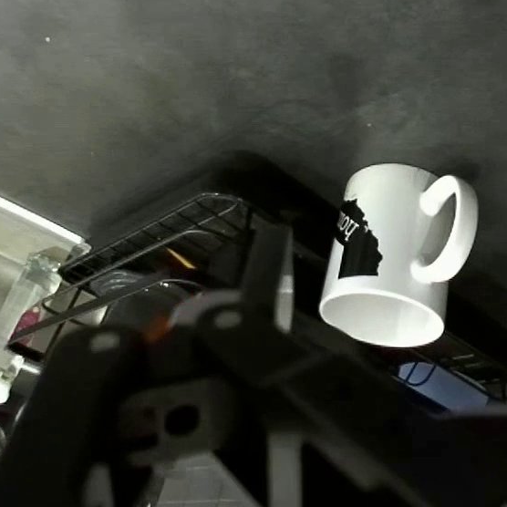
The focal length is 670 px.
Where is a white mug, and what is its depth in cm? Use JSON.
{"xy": [399, 232], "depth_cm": 45.7}
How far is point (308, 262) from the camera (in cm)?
51.3
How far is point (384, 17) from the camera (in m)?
0.38
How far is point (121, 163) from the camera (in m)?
0.55
